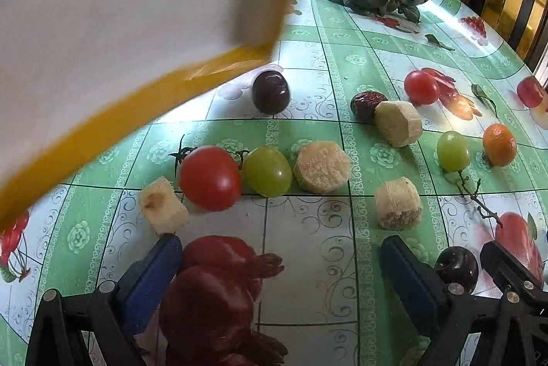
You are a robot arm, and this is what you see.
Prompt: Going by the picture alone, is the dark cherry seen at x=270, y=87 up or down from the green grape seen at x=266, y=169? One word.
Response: up

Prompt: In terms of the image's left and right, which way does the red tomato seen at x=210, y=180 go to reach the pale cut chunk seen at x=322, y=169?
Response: right

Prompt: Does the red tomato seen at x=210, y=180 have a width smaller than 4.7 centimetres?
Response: yep

